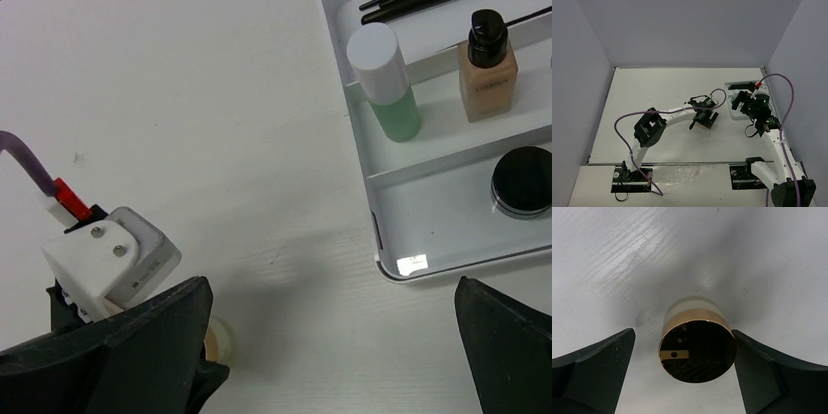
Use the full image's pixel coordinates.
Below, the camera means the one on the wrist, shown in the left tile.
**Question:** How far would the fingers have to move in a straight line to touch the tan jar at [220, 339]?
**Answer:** About 9.7 inches

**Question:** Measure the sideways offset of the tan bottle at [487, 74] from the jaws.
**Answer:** 3.9 inches to the right

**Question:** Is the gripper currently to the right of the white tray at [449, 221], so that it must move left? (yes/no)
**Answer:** No

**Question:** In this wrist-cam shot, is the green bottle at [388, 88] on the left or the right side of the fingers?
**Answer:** Right

